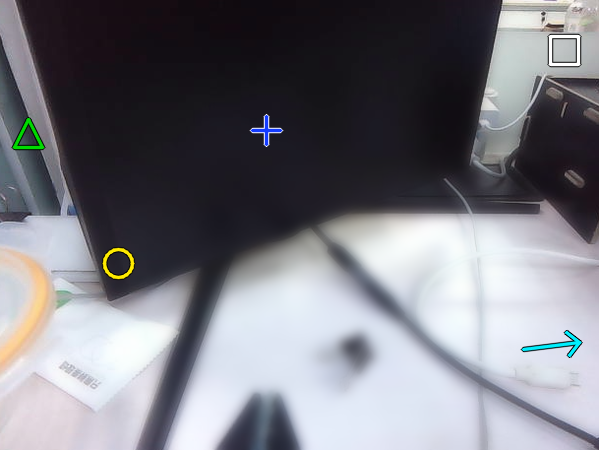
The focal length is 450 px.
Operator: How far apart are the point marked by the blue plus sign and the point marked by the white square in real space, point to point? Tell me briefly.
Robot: Estimated: 471 millimeters.
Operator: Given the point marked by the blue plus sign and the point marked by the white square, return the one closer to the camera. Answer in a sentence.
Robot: The point marked by the blue plus sign is closer.
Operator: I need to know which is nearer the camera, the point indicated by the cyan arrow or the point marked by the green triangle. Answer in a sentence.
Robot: The point indicated by the cyan arrow is closest.
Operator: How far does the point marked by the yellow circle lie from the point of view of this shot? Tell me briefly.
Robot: About 290 millimeters from the camera.
